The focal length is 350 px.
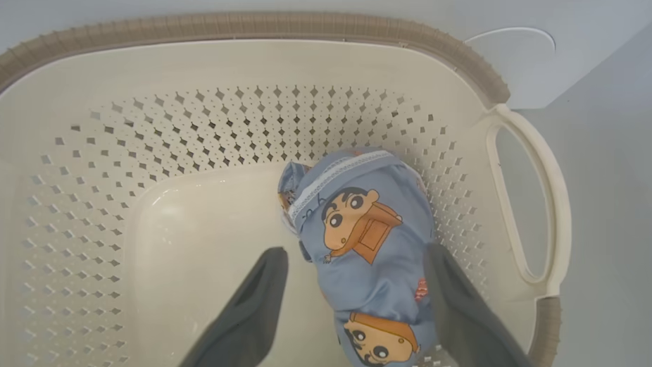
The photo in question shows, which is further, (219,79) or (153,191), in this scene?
(153,191)

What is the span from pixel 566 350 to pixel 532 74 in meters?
0.235

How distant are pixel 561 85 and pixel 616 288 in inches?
7.53

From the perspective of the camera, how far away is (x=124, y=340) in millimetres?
246

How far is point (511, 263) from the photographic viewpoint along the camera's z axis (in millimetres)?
182

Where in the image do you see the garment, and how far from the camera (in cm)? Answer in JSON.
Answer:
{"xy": [365, 265], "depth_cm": 20.6}

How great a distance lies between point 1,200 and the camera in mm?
186

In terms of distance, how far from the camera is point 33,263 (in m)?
0.197

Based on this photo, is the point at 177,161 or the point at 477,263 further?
the point at 177,161

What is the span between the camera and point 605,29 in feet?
0.714

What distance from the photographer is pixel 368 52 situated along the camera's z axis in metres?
0.211

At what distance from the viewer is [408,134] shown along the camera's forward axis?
266mm

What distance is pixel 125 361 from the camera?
0.238m

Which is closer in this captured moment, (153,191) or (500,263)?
(500,263)

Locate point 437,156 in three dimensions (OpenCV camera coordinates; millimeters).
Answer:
(85, -20, 253)

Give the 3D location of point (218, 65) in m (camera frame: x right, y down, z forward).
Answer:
(-0.065, -0.071, 0.216)

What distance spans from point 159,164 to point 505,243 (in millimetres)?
258

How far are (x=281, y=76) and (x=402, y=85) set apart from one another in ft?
0.265
